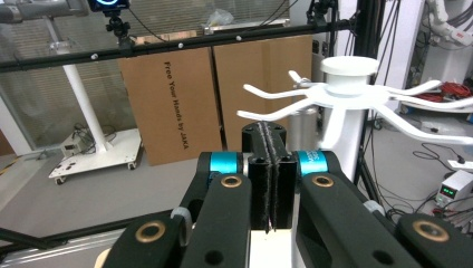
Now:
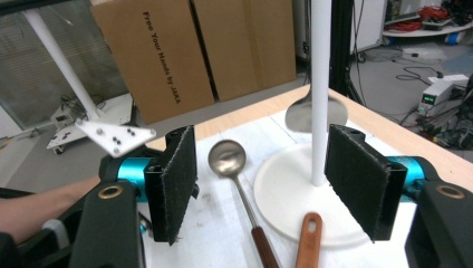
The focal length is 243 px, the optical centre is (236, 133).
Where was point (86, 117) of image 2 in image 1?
[94, 149]
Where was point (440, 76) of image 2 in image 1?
[461, 161]
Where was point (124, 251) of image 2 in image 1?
on the gripper
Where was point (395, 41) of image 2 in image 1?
[414, 111]
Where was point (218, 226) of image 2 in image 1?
out of view
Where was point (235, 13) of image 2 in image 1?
[254, 72]
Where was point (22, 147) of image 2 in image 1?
[27, 169]
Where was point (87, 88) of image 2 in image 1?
[101, 118]
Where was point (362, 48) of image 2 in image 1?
[378, 116]
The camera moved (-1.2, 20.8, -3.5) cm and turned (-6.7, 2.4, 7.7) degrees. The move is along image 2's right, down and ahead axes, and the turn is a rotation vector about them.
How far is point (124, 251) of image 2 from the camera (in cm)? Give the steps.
Match in image 1: it moves with the camera, so can't triangulate
Depth by eye ~ 4.7 cm
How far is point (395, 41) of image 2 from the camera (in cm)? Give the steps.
Match in image 1: (414, 111)
Lens distortion: small
Without the rotation = (414, 111) rotated by (6.7, -2.4, -7.7) degrees = (396, 60)
Parallax in y = 60 - 41 = 19 px
Pixels from centre = 60 - 133 = -73 px
Depth = (focal length * move down - pixels from centre * move ahead) / parallax = (243 * 20.8 - (-73) * (-3.5)) / 19 = (5054.4 - 255.5) / 19 = 4798.9 / 19 = 252.6 cm
